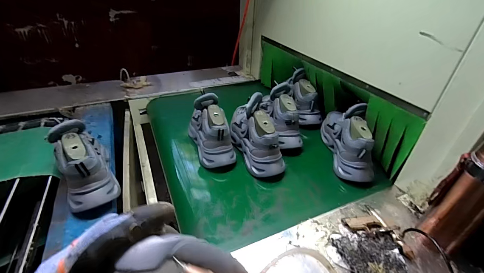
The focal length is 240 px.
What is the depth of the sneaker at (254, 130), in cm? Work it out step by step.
Opposite edges: (249, 98), (279, 174)
Actual size across the line of sight ≈ 24.7 cm
Size in pixels = √((279 − 249)² + (174 − 98)²) = 82 px
Distance = focal length × actual size ÷ size in pixels = 240 × 24.7 ÷ 82 = 72.3 cm
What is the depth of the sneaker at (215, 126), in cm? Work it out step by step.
Opposite edges: (199, 96), (220, 167)
Actual size across the line of sight ≈ 23.1 cm
Size in pixels = √((220 − 199)² + (167 − 96)²) = 74 px
Distance = focal length × actual size ÷ size in pixels = 240 × 23.1 ÷ 74 = 74.9 cm
